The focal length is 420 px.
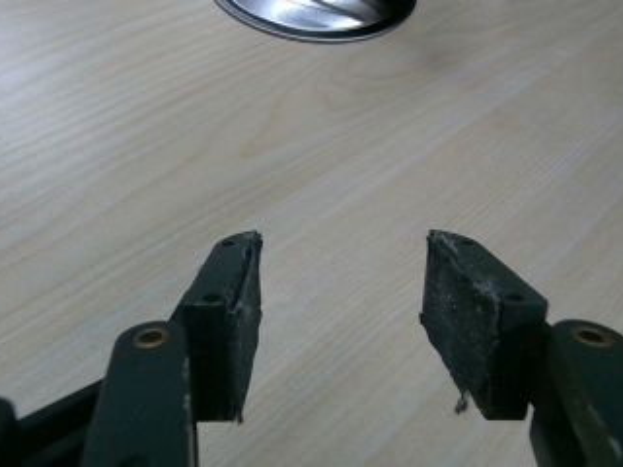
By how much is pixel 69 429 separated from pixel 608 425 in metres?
0.07

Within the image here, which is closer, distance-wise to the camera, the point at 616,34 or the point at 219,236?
the point at 219,236

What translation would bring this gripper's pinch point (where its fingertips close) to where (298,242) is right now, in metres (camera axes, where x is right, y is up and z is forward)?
(-0.015, 0.004, 0.072)

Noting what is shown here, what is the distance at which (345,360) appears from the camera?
16.0 centimetres

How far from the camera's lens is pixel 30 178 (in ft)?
0.61

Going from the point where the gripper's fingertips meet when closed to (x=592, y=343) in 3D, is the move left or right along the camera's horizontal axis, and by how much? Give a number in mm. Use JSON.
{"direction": "right", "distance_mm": 34}

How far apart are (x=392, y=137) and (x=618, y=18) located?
0.814 feet

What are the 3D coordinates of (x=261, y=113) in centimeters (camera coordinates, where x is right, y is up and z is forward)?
(-2.6, 6.4, 22.4)

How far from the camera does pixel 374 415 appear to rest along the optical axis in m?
0.15

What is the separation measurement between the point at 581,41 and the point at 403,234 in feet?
0.76

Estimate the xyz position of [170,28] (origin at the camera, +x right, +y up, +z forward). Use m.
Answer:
(-0.085, 0.124, 0.254)

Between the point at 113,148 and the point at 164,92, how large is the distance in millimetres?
45

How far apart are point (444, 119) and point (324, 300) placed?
0.13 m

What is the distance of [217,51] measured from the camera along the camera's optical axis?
24.7 centimetres

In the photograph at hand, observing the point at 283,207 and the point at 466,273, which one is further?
the point at 283,207

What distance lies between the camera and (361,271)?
181mm

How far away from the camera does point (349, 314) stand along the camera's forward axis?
0.558 feet

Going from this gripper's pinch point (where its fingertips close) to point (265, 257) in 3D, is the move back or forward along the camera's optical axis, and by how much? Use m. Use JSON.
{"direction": "forward", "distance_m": 0.065}

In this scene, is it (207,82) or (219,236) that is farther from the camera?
(207,82)

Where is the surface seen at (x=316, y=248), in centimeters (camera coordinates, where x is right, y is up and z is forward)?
(0.2, -0.6, 18.5)

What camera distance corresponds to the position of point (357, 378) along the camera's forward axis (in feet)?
0.52

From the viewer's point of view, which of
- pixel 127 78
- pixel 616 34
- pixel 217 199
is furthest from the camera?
pixel 616 34

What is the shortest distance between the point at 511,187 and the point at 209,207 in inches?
5.98

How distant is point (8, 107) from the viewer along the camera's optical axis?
0.21 m

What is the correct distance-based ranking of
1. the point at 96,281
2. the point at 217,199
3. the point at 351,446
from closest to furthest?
the point at 351,446 → the point at 96,281 → the point at 217,199

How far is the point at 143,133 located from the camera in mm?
208

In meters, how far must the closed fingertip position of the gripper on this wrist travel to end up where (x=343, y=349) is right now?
0.06
